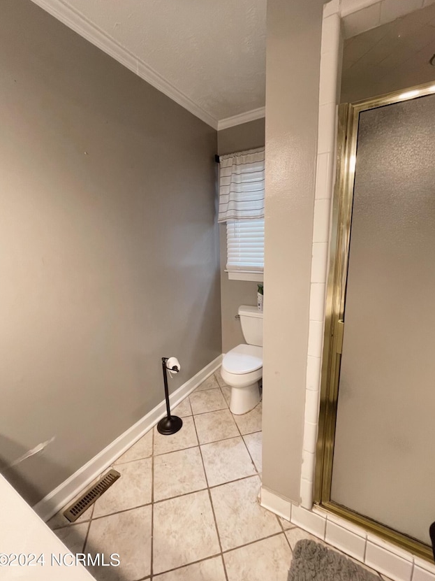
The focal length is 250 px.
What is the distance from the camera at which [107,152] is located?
146 centimetres

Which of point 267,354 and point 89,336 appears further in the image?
point 89,336

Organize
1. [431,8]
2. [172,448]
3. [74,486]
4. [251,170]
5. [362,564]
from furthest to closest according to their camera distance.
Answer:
1. [251,170]
2. [172,448]
3. [74,486]
4. [362,564]
5. [431,8]

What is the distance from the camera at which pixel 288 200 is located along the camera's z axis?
1.00m

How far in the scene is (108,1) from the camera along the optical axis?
1153mm

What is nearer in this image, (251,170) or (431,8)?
(431,8)

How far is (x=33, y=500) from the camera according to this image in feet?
4.20

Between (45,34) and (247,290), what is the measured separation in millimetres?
2082

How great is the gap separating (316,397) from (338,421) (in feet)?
0.62

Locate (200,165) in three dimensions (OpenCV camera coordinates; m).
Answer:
(-0.15, -1.11, 2.21)

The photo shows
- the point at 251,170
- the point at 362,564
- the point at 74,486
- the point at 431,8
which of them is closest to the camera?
the point at 431,8

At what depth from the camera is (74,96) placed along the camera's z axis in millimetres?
1276

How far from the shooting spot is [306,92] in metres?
0.91

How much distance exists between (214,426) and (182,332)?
2.53ft

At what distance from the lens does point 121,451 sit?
171 centimetres

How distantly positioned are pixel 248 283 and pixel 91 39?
76.9 inches

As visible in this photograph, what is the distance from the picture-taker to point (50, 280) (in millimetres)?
1271

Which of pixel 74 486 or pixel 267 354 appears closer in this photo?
pixel 267 354

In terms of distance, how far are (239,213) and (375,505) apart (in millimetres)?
2109

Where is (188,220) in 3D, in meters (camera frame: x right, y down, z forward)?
(-0.25, -0.59, 2.12)

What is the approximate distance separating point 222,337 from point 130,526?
1697 millimetres

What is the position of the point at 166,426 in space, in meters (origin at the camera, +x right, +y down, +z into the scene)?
(-0.38, 1.02, 1.89)

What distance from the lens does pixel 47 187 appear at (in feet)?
3.99
